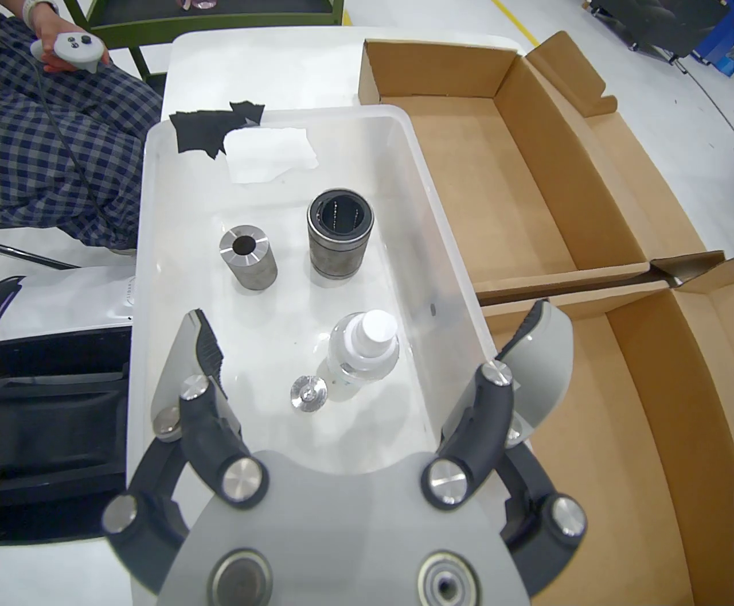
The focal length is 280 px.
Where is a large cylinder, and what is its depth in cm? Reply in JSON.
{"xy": [340, 236], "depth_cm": 20.5}
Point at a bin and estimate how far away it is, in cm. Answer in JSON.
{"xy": [444, 240], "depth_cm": 18.1}
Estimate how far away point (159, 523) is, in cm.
6.5
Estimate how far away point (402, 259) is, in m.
0.255
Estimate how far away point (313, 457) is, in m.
0.214
